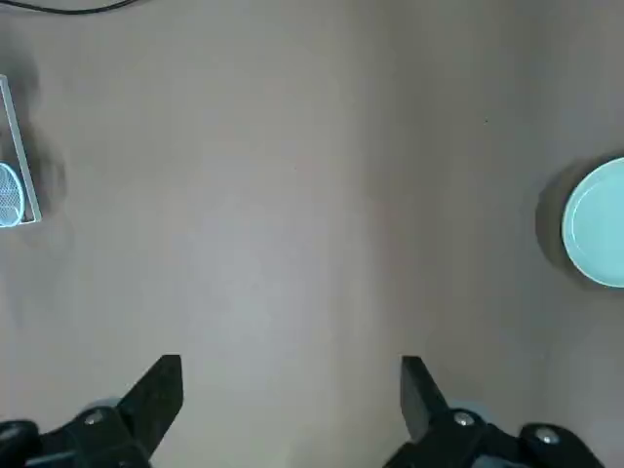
the surface at (487, 353) range from camera: 24.3 in
the surface at (567, 114) distance to camera: 22.3 in
the surface at (583, 132) depth (from camera): 22.5 in
the surface at (399, 215) distance to camera: 23.3 in
